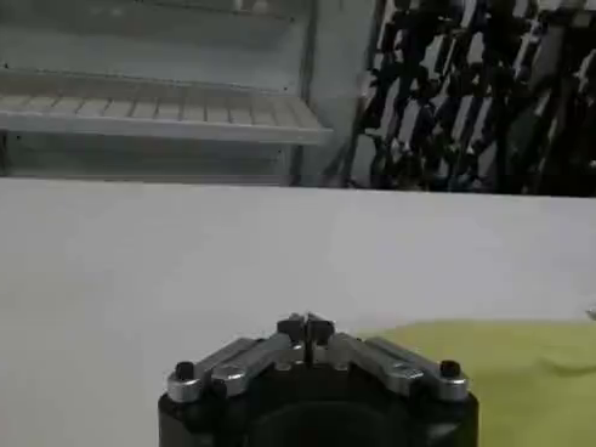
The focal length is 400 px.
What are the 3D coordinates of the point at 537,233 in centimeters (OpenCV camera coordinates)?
(30.2, 1.3, 51.8)

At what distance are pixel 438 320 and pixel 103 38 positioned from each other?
1.166 m

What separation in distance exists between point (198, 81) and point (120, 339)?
3.528 ft

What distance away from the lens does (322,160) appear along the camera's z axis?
4.515 feet

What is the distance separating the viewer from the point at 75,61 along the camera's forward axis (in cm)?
110.2

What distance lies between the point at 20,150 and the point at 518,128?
5.261ft

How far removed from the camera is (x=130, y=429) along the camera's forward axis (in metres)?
0.220

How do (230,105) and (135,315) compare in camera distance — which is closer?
(135,315)

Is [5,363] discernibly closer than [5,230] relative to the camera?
Yes

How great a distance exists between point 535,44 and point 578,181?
476 mm

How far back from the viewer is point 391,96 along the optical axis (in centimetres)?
114.3

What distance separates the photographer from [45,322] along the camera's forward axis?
27.6 centimetres

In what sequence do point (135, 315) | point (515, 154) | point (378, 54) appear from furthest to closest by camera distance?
point (515, 154) → point (378, 54) → point (135, 315)

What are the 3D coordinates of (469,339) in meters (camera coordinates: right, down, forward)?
(0.134, 0.091, 0.317)

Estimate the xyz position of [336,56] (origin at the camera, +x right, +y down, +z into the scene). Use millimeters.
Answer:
(105, -456, 1105)

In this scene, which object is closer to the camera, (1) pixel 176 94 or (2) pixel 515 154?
(1) pixel 176 94

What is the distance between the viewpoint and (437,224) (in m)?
0.501

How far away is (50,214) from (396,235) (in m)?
0.371

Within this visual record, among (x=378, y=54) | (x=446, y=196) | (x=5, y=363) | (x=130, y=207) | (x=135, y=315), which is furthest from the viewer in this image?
(x=378, y=54)

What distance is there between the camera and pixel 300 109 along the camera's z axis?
3.600 ft

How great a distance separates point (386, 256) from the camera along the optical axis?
16.44 inches

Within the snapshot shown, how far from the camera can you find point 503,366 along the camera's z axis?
0.294m

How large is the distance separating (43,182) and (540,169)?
1.404 meters
